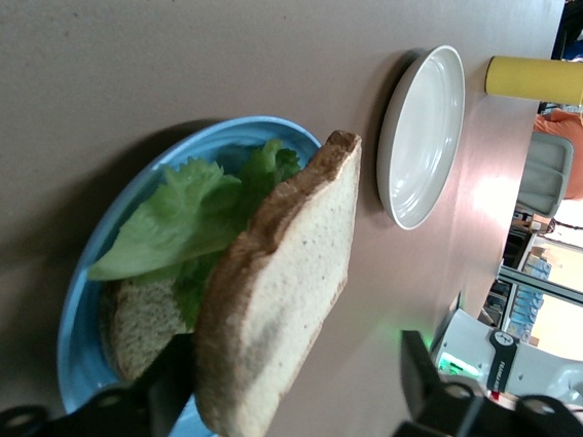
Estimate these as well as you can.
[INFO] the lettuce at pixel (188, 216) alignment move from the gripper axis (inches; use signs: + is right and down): -2, -2
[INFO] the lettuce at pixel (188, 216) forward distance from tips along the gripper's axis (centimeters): 1
